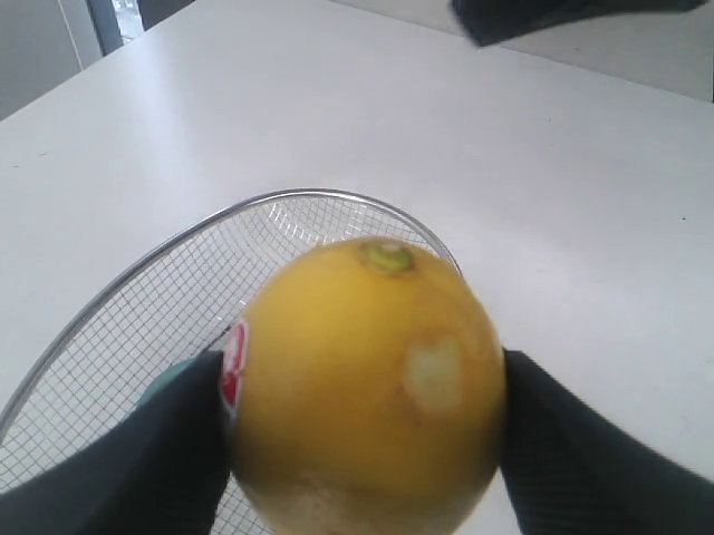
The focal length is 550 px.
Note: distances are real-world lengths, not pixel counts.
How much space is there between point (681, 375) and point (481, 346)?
33.8cm

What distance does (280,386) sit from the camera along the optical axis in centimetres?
9.3

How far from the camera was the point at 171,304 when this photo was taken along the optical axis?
1.175 feet

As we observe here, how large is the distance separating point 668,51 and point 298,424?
669mm

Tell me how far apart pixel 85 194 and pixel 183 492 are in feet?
1.502

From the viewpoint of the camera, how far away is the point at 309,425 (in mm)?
90

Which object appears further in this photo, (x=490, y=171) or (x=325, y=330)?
(x=490, y=171)

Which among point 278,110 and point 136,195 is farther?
point 278,110

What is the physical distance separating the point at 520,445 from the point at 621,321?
340mm

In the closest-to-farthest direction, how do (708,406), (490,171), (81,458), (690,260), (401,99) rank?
(81,458)
(708,406)
(690,260)
(490,171)
(401,99)

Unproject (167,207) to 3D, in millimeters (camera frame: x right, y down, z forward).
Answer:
(-161, -30, 474)

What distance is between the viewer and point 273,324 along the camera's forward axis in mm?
99

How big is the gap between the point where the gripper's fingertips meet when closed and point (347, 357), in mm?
31

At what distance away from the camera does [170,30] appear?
0.708m

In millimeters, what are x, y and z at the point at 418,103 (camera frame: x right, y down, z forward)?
(70, -153, 599)

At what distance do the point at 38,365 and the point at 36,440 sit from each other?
4.5 centimetres

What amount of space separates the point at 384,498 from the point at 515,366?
0.036 metres

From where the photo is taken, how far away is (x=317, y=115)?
1.895 ft

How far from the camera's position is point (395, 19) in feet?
2.442

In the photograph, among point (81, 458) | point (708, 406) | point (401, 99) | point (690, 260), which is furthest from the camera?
point (401, 99)

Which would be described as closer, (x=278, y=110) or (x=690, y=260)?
(x=690, y=260)

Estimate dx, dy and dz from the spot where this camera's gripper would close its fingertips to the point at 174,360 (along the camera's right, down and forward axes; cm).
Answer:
(-11.7, 4.3, 23.2)

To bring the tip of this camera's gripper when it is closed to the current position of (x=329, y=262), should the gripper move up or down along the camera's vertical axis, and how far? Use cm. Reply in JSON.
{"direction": "up", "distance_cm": 2.8}

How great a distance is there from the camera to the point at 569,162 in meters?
0.528

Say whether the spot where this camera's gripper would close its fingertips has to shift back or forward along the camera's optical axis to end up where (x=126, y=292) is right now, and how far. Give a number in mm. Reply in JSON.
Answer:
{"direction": "forward", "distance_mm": 217}

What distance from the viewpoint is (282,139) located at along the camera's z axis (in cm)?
54.6

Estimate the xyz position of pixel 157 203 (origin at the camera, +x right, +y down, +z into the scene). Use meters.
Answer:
(-0.171, -0.035, 0.478)
